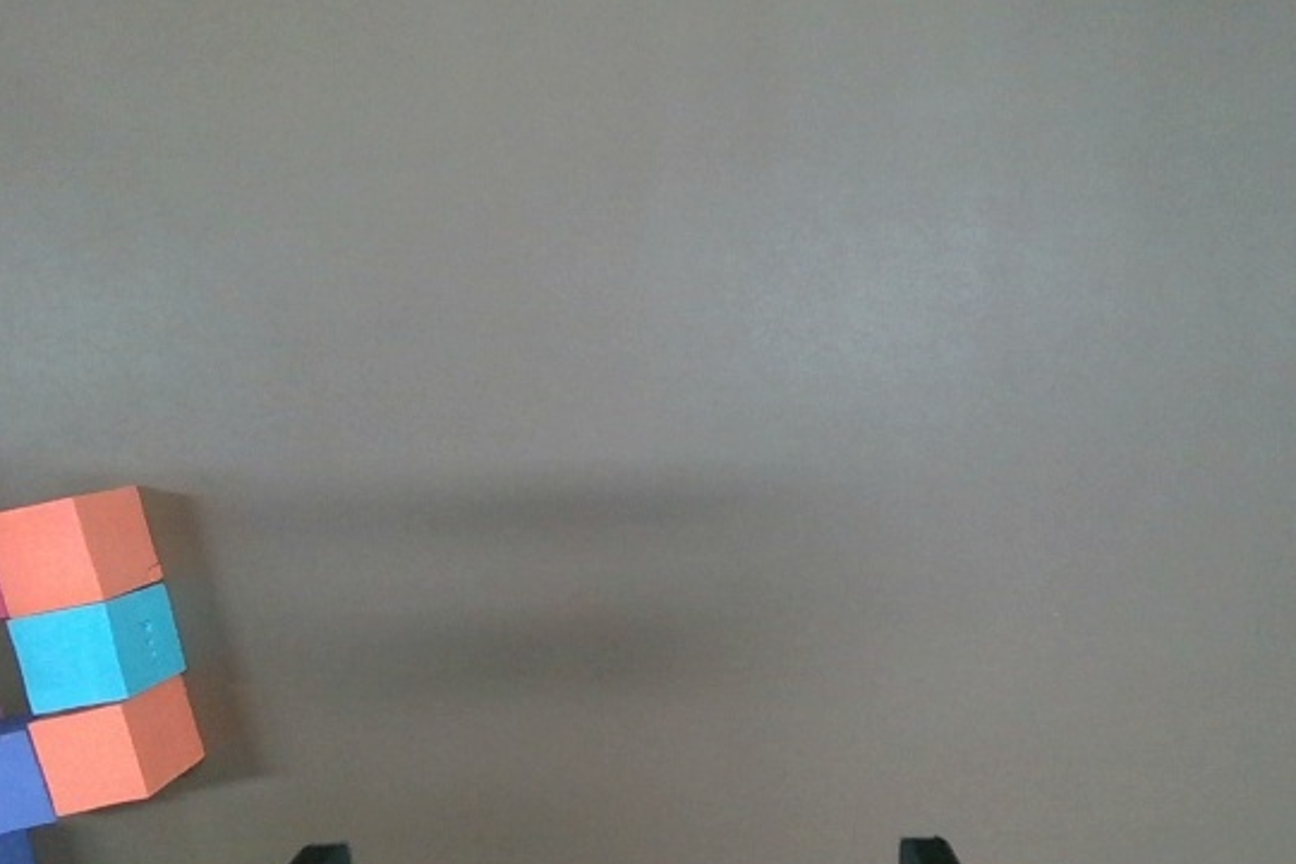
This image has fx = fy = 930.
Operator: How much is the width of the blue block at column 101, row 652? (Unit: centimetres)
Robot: Around 5.6 centimetres, I'd say.
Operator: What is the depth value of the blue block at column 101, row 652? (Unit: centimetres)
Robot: Depth: 53.1 centimetres.
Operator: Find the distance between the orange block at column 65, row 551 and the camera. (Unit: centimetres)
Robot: Around 52.6 centimetres.
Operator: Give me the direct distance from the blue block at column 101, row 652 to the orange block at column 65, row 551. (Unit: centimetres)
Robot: About 6.1 centimetres.
